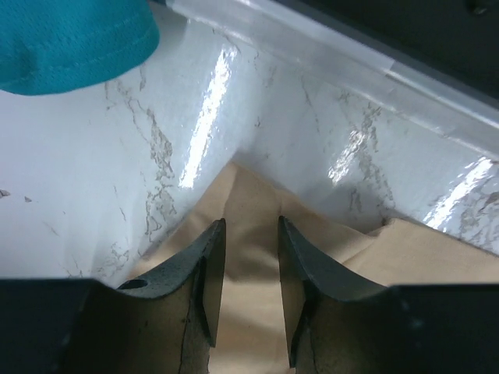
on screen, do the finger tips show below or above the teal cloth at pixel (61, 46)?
below
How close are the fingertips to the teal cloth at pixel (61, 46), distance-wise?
~0.102 m
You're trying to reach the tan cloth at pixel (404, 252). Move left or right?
right
